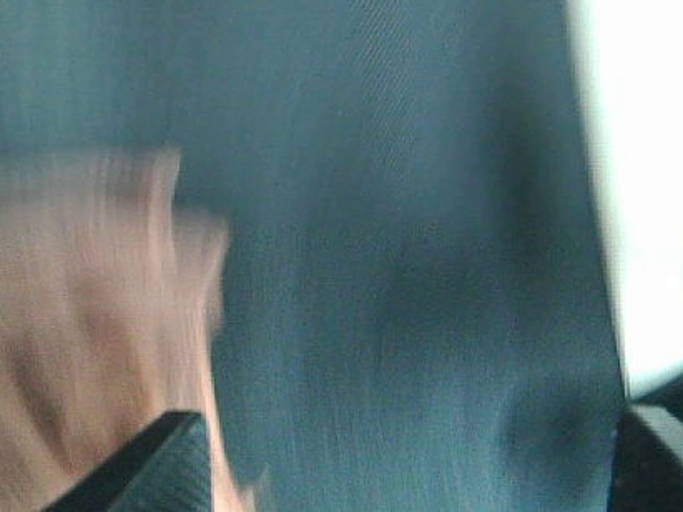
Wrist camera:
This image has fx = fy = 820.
**Tell me which of the spot at (388,39) and the spot at (78,295) sits nearer to the lens.**
The spot at (78,295)

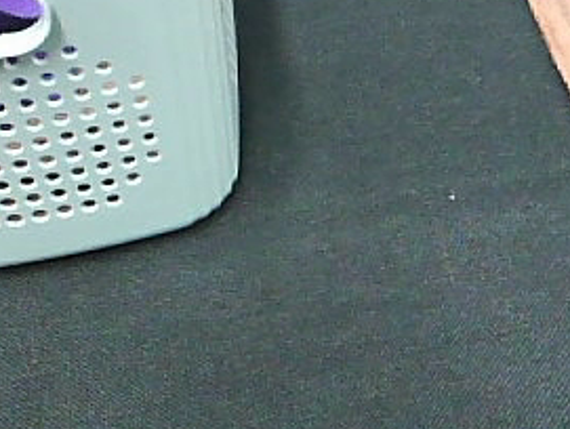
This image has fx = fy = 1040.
**Tell me which of the spot at (95,47) and the spot at (354,188) sits nearer to the lens.**
The spot at (95,47)

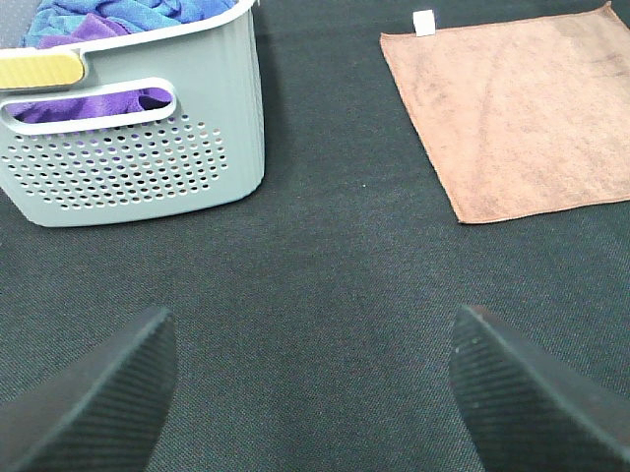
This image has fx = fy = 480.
**Tell me which of the spot at (314,23) and the spot at (266,334) sits nearer to the lens.**
The spot at (266,334)

